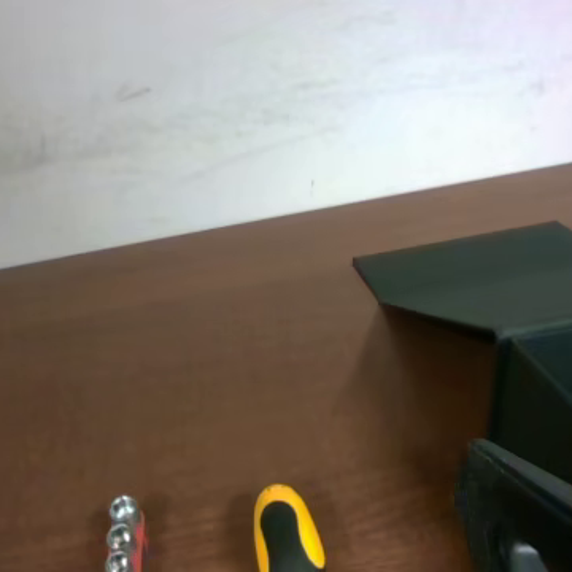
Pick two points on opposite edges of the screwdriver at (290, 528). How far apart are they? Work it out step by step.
Physical size ≈ 2.8 cm
Edges: (255, 528), (315, 528)
Size in the image = 315 - 255 = 60 px
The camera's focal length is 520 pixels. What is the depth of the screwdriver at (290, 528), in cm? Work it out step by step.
Distance = focal length * physical size / size in the image = 520 * 2.8 / 60 = 24.3 cm
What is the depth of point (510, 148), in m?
0.62
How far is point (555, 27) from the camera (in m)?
0.55
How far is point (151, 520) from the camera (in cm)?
28.8
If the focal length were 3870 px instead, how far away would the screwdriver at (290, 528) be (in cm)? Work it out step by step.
Distance = focal length * physical size / size in the image = 3870 * 2.8 / 60 = 180.6 cm
